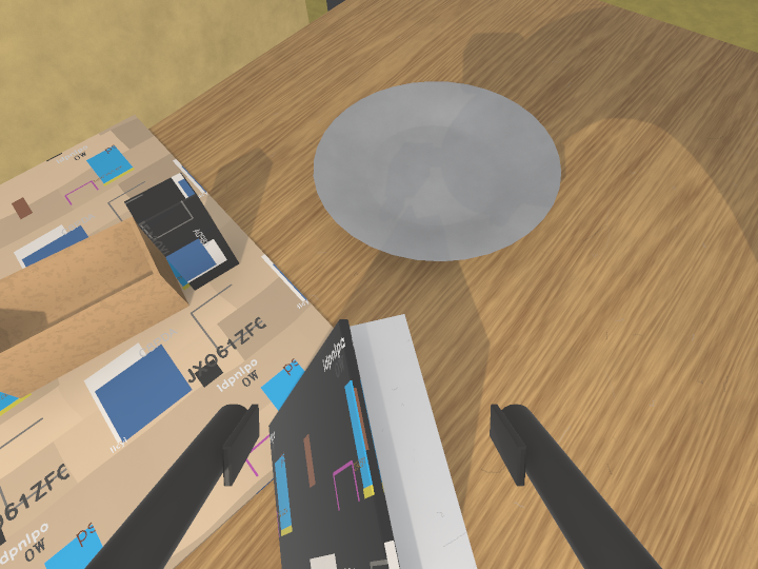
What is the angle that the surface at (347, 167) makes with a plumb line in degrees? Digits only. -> 70
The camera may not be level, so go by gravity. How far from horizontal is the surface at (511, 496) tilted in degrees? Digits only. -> 0
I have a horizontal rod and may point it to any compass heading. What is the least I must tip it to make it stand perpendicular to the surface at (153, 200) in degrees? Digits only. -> 90
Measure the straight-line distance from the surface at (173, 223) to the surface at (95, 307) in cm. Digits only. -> 7.6
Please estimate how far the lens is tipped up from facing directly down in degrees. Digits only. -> 30
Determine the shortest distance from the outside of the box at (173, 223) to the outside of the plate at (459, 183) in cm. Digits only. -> 8.2
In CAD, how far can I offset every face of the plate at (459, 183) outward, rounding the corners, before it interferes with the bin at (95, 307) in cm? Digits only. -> 13.1
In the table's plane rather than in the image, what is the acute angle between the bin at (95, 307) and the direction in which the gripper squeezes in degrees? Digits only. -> 34
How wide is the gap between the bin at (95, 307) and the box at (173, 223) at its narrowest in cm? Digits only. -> 0.7
